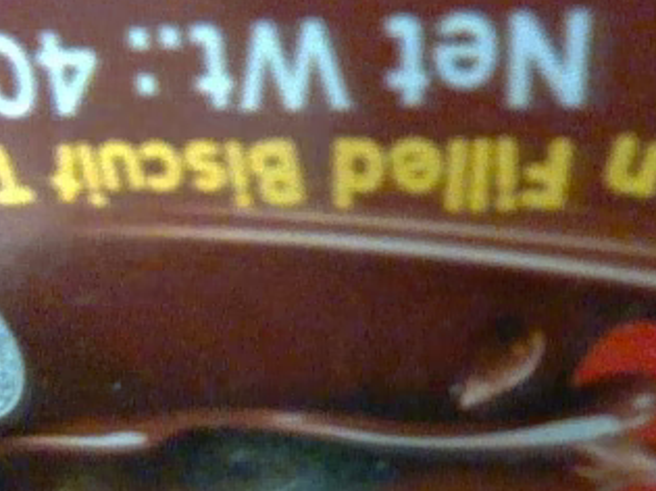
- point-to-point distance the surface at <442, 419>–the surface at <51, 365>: 3 cm
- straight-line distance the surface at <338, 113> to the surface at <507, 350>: 2 cm
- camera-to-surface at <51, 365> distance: 6 cm
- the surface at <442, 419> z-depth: 5 cm
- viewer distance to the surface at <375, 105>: 5 cm
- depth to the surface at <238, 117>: 5 cm
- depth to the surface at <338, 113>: 5 cm
